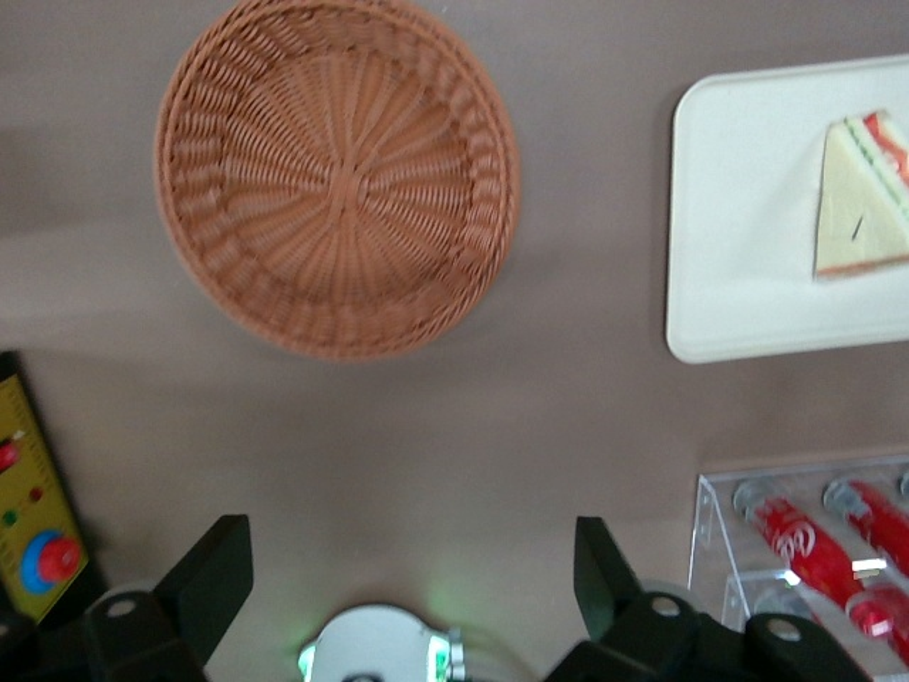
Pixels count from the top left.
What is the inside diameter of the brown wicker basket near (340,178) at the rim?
approximately 27 centimeters
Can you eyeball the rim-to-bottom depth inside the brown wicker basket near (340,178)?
approximately 5 centimeters
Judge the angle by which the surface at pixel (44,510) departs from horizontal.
approximately 88 degrees
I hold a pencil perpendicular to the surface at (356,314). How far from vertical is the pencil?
approximately 42 degrees
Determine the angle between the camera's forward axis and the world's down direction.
approximately 21 degrees
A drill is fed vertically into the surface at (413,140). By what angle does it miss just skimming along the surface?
approximately 89 degrees
